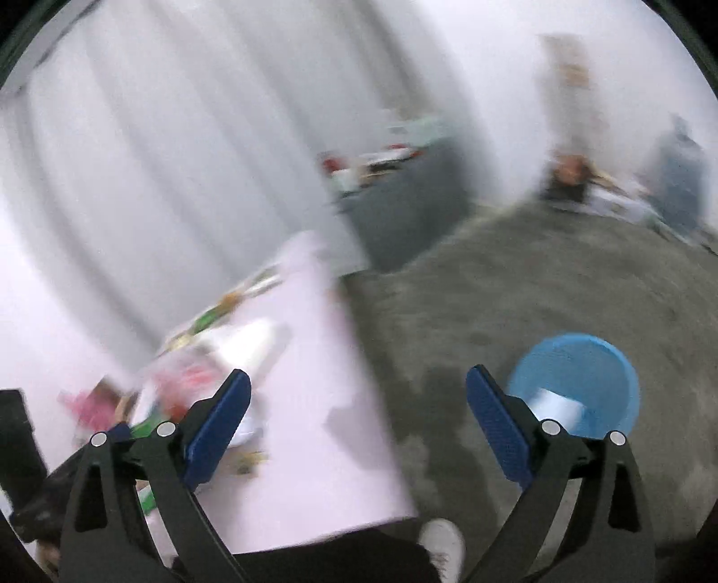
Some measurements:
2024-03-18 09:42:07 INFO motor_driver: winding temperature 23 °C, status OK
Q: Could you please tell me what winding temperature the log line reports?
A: The log line reports a winding temperature of 23 °C.
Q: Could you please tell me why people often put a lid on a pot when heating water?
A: A lid keeps the heat in, so the water boils sooner.
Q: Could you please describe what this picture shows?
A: A blurry, tilted view from a gripper shows a room with a pale table holding assorted items on the left, a grey floor with a round blue container, and more things along the far wall.
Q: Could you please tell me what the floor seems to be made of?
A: The floor seems to be made of concrete.
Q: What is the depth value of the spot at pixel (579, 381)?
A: 43.0 cm
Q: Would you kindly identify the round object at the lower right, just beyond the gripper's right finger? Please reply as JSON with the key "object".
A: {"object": "blue basin"}
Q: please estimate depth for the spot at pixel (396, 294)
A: 114.5 cm
